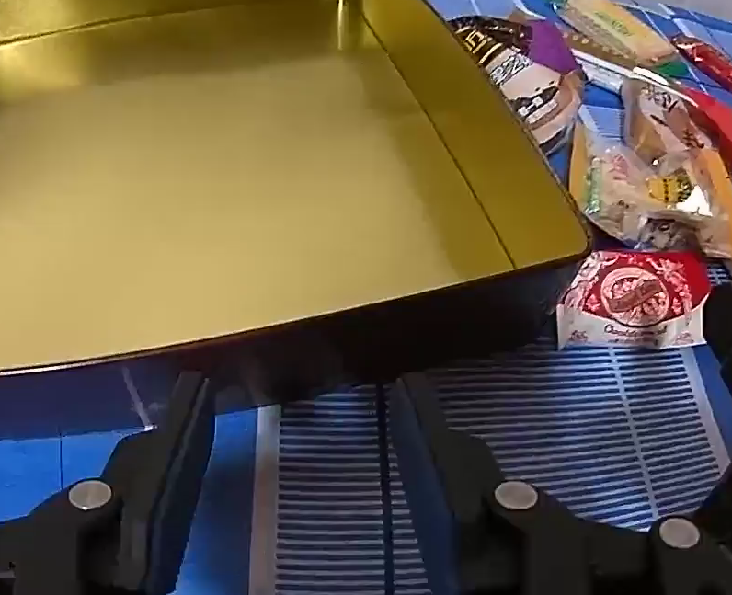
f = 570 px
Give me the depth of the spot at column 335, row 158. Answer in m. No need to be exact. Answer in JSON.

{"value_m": 0.25}

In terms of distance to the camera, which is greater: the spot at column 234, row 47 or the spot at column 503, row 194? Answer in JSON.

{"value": "spot at column 234, row 47"}

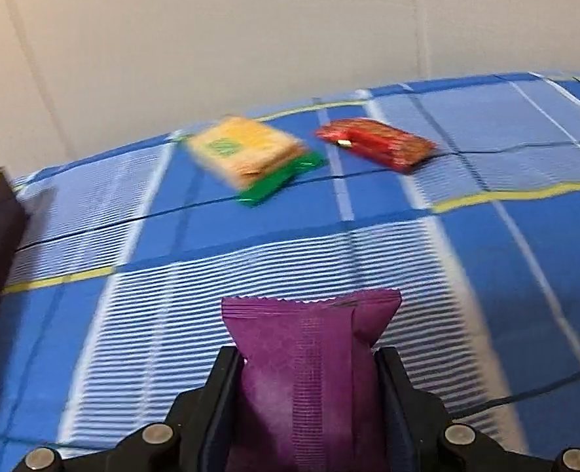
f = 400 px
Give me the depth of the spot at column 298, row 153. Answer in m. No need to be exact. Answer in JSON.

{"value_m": 0.24}

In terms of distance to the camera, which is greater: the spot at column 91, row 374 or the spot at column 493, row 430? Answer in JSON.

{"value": "spot at column 91, row 374"}

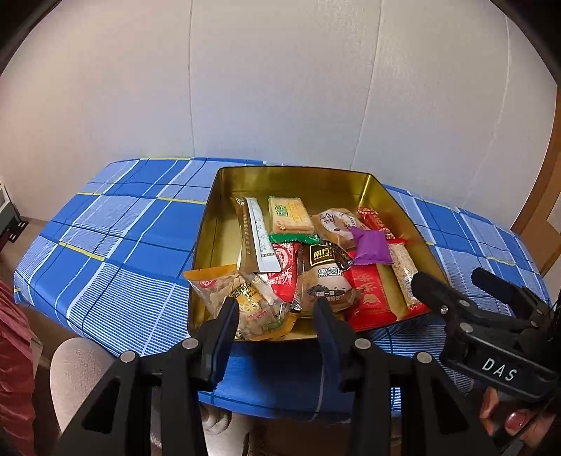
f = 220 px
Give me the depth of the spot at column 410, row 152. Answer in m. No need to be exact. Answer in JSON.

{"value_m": 0.40}

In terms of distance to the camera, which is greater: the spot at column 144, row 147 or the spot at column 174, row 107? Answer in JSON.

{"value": "spot at column 144, row 147"}

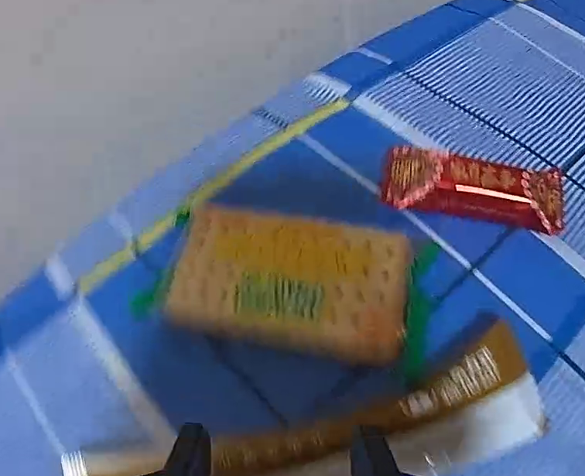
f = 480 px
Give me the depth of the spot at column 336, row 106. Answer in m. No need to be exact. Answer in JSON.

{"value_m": 0.24}

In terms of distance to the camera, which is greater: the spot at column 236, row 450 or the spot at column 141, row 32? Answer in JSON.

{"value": "spot at column 141, row 32"}

